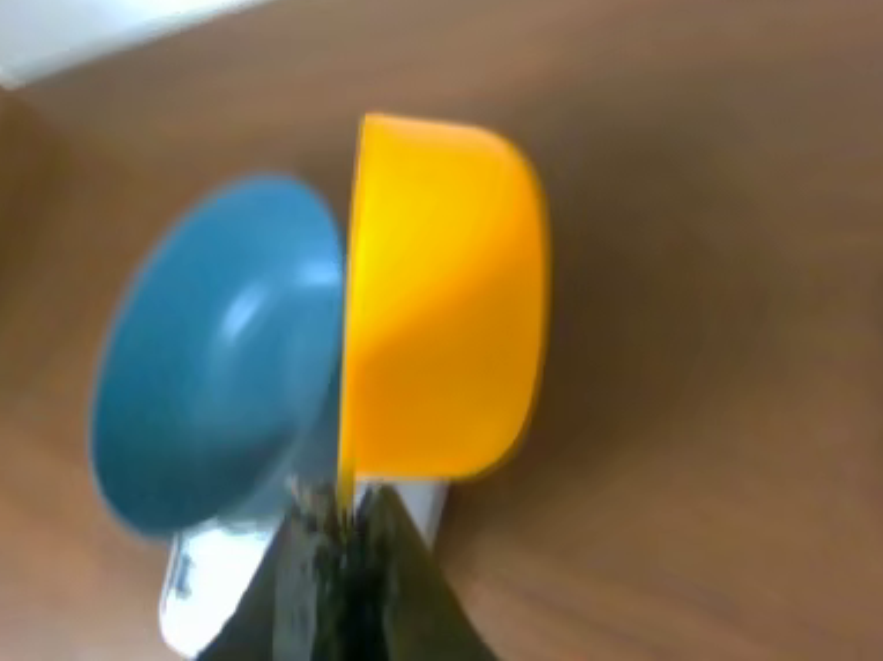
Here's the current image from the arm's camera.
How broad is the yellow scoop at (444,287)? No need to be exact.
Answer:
26mm
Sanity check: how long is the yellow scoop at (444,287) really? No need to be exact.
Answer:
49mm
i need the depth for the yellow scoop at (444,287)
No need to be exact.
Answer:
95mm
